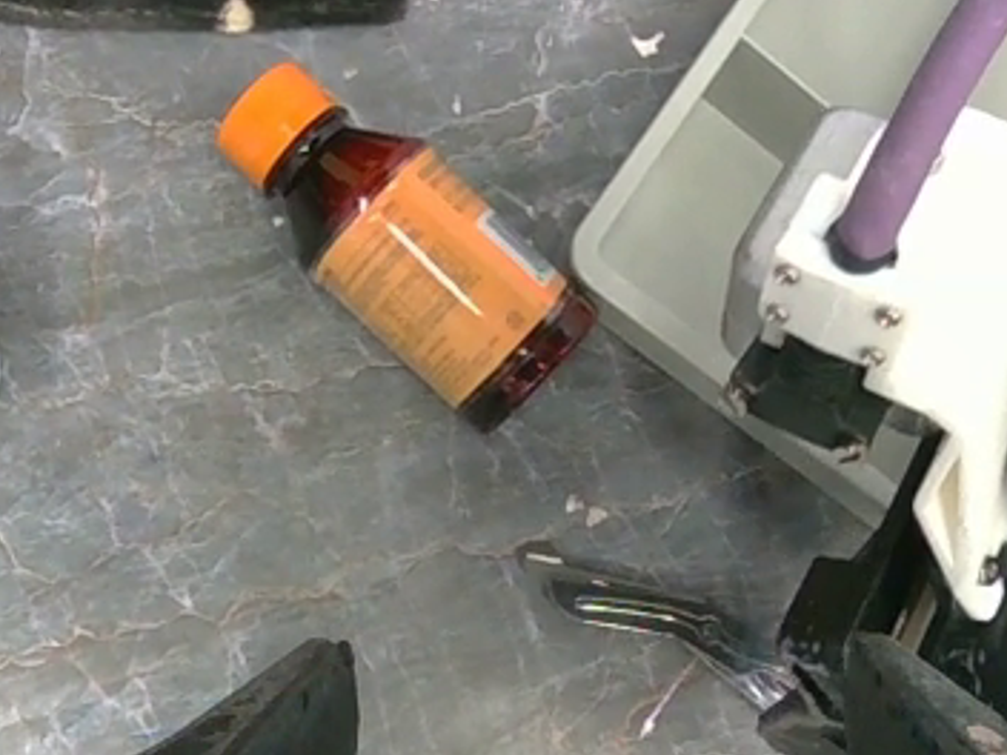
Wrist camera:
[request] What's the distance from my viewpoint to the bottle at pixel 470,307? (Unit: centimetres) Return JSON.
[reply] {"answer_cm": 29.6}
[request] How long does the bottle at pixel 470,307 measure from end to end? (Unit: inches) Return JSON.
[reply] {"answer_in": 3.9}
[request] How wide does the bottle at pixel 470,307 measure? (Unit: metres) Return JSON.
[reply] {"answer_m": 0.041}
